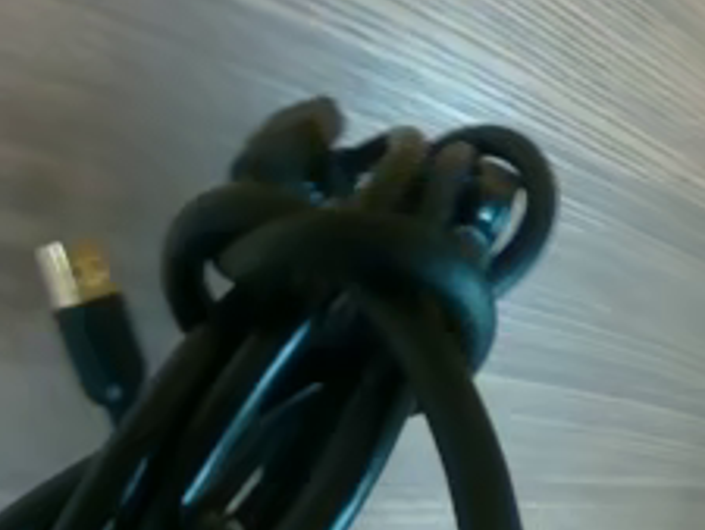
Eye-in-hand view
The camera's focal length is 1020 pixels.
So how much further back is the point at [703, 456] than the point at [242, 506], then?
A: 20 centimetres
B: 33 centimetres
C: 55 centimetres
B
What is the depth value of the point at [574, 440]?
A: 39 centimetres
B: 18 centimetres
A
The point at [54, 167] is how far from the camera?
A: 23 centimetres
B: 47 centimetres
C: 11 centimetres
D: 98 centimetres
A
Is the point at [158, 20] in excess of 13 centimetres from the lens?
A: Yes
B: No
A
